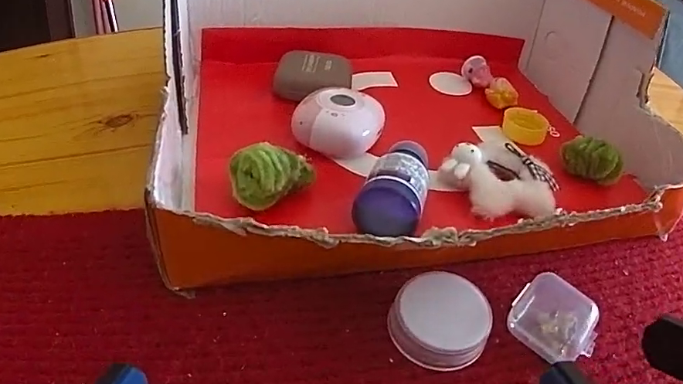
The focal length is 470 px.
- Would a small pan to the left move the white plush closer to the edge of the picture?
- yes
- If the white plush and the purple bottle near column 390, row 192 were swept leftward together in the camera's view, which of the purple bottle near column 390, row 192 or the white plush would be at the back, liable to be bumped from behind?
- the white plush
